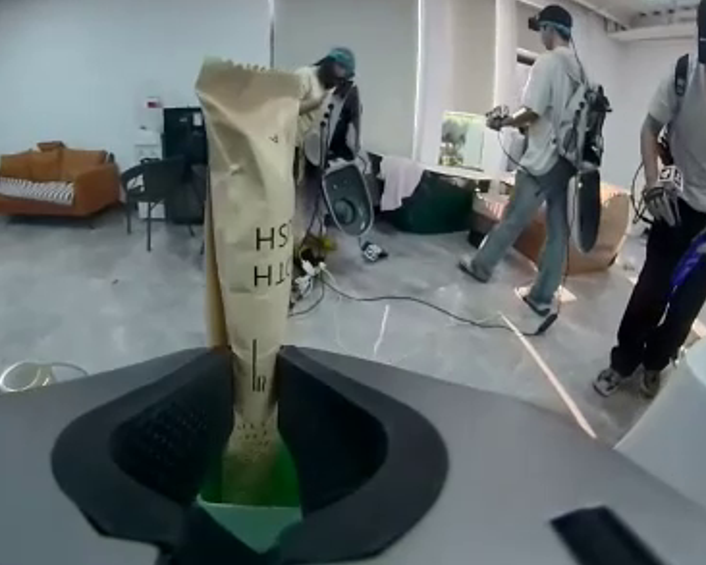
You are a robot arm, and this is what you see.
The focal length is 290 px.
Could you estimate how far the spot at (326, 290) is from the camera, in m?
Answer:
1.765m, roughly.
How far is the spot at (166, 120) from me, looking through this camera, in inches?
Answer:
69.2in, roughly.
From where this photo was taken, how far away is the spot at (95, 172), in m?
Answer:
Somewhere near 1.793m.
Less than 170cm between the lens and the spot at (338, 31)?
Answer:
no
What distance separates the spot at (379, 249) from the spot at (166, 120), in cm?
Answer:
I get 198.8cm.
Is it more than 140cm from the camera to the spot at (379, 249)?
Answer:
yes
